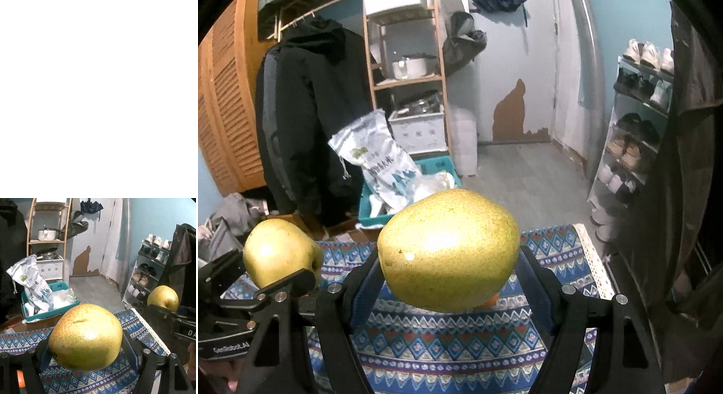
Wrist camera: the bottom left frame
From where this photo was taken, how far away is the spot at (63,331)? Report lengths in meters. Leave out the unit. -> 0.066
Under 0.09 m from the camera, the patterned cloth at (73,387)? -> nope
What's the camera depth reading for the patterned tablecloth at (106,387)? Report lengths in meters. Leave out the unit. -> 0.244
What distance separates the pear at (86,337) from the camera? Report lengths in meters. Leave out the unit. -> 0.064
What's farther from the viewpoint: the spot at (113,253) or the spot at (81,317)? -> spot at (113,253)
